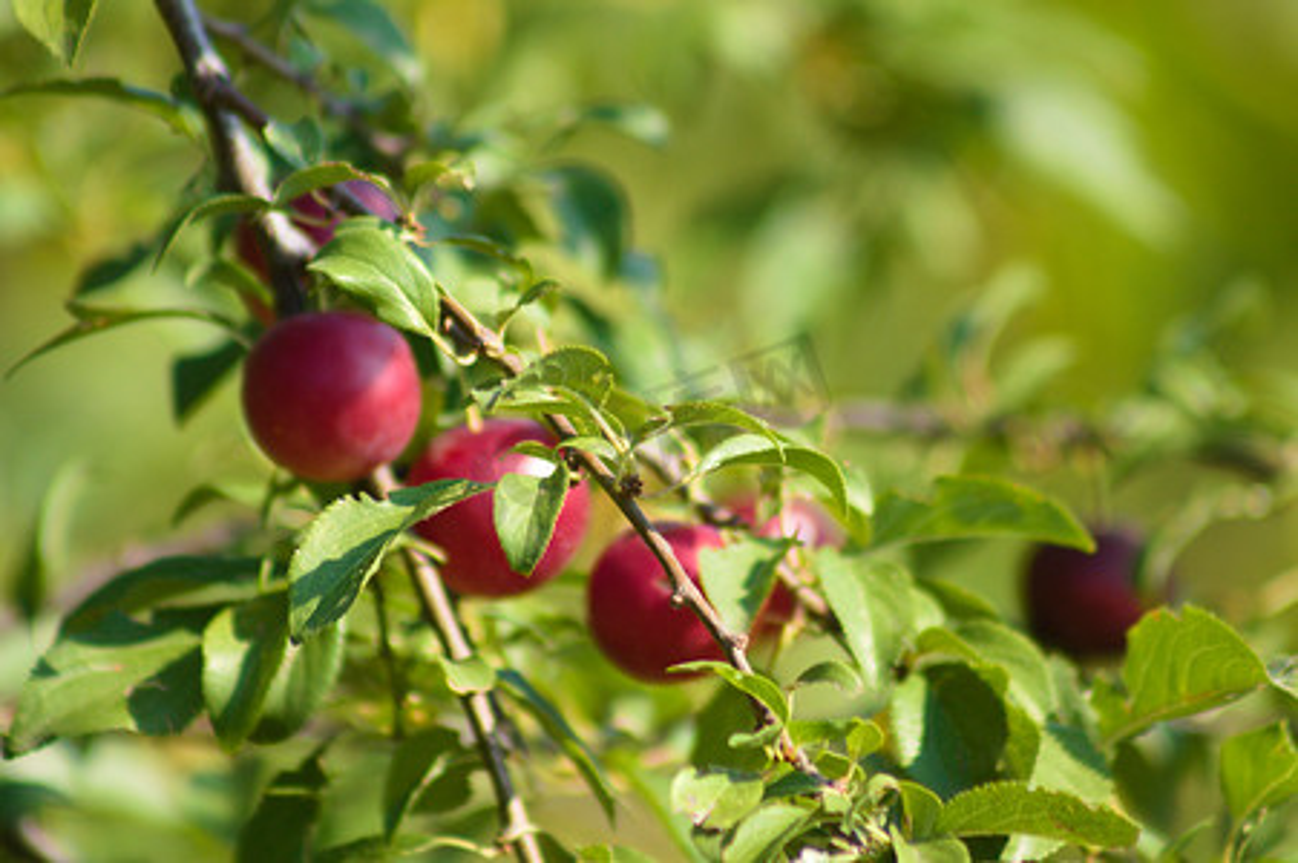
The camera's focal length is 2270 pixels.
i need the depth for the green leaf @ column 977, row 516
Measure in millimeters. 429
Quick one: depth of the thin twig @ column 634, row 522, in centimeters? 38
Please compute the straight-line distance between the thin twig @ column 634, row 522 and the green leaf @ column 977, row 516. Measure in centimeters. 8
